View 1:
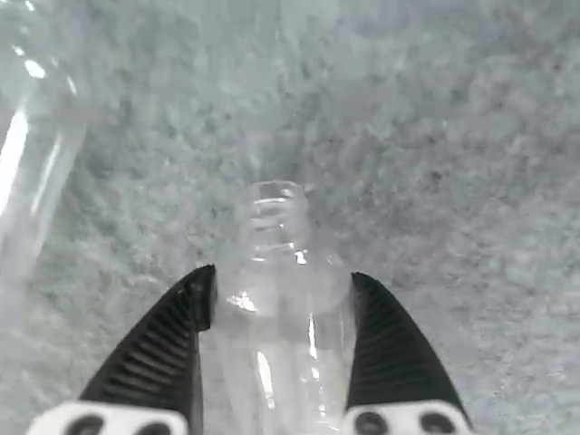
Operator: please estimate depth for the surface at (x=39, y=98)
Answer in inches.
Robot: 4.7 inches
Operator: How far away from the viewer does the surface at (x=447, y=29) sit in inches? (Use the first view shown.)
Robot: 4.2 inches
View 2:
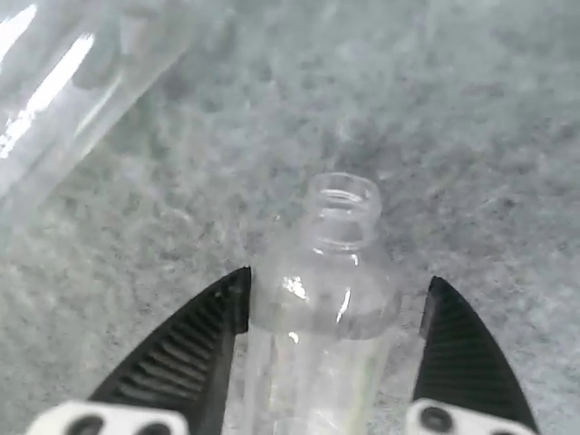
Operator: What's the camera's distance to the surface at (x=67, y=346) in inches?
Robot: 6.6 inches
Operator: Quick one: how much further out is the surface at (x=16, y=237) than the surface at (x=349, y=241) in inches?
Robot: 0.9 inches
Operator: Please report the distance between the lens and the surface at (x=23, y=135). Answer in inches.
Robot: 5.0 inches
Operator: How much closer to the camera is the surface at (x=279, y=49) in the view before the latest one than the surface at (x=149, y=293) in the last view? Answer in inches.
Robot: 1.6 inches
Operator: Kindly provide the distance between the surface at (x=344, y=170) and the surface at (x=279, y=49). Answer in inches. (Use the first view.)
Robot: 1.5 inches
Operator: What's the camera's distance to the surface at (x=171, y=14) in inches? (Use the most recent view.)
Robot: 4.2 inches
